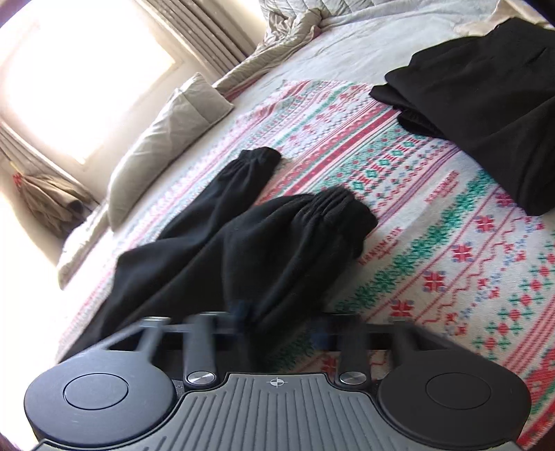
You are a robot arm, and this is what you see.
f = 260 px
**Question:** Which one is deeper in the image, the spot at pixel x=178, y=300 or the crumpled quilt @ x=295, y=31?
1) the spot at pixel x=178, y=300
2) the crumpled quilt @ x=295, y=31
**Answer:** 2) the crumpled quilt @ x=295, y=31

**Question:** depth of the spot at pixel x=149, y=179
1) 83.5 centimetres
2) 332.6 centimetres
3) 166.6 centimetres
**Answer:** 1) 83.5 centimetres

**Question:** In this picture, how far from the camera is the grey pillow @ x=166, y=138?
1) 79.0 centimetres
2) 160.1 centimetres
**Answer:** 1) 79.0 centimetres

**Question:** Report the depth value at the spot at pixel x=311, y=54.
1) 67.6 centimetres
2) 25.6 centimetres
3) 15.7 centimetres
4) 41.6 centimetres
**Answer:** 1) 67.6 centimetres

